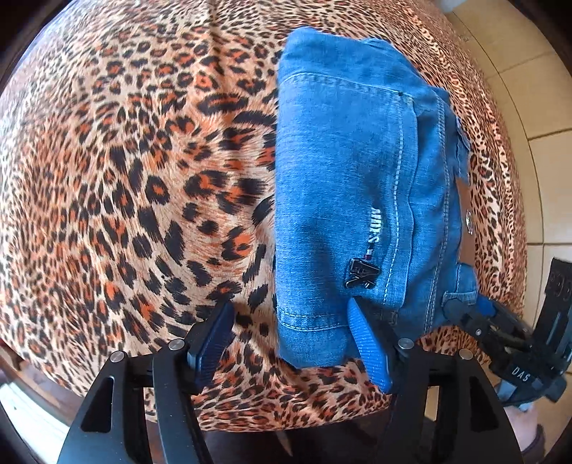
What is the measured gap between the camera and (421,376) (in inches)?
1.93

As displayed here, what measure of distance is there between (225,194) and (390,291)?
10.3 cm

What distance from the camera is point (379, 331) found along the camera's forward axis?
0.078 metres

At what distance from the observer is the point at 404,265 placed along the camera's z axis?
10.8 centimetres

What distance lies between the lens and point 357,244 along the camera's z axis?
0.340 ft

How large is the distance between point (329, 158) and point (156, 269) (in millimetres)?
105

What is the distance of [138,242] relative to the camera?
0.317 feet

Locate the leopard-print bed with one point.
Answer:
(143,178)

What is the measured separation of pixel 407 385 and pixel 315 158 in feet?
0.324

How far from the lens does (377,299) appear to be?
108 mm

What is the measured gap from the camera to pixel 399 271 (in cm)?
10.8

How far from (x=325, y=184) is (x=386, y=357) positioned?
78mm

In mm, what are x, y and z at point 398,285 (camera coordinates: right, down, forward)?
(59, 23, 108)

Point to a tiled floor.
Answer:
(543, 150)

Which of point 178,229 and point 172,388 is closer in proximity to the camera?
point 172,388

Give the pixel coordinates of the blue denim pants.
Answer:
(350, 185)

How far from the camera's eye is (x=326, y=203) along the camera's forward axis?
9.9 centimetres

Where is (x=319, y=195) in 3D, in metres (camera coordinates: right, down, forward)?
(0.013, -0.022, 0.098)

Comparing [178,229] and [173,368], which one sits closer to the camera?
[173,368]
